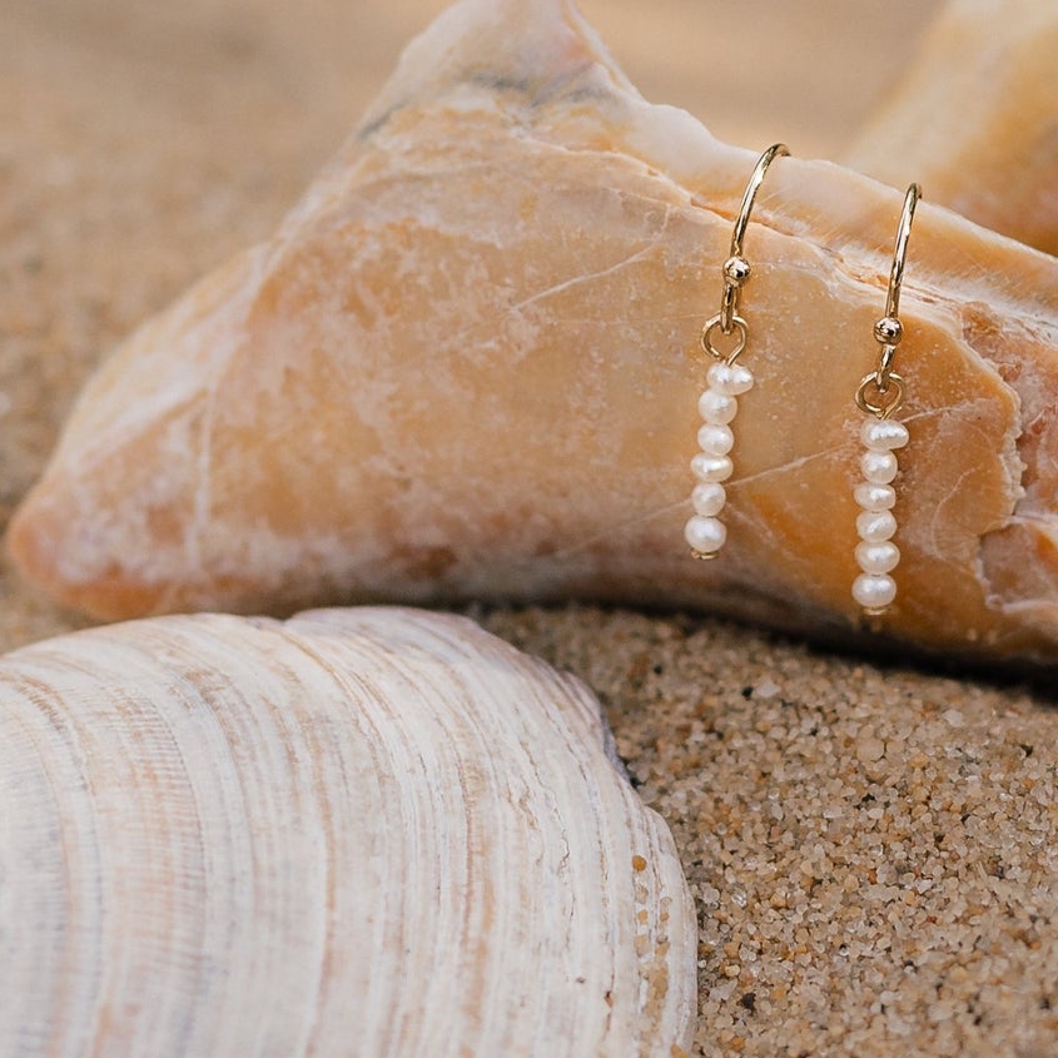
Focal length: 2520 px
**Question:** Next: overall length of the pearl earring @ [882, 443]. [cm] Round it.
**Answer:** Approx. 3 cm.

